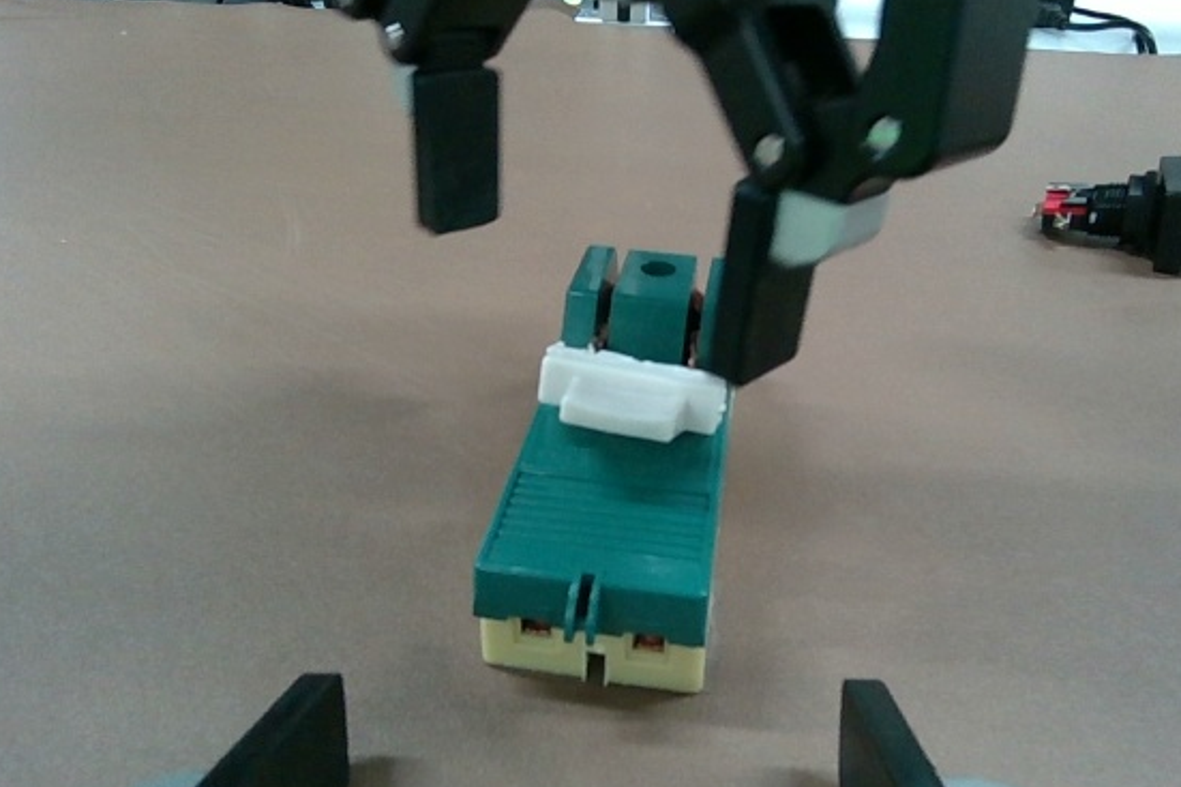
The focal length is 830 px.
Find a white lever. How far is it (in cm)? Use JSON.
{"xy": [641, 397], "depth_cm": 16.4}
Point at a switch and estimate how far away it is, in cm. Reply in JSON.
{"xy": [603, 535], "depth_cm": 15.7}
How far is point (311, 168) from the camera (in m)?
0.392
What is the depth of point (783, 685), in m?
0.166
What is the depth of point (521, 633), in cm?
16.0
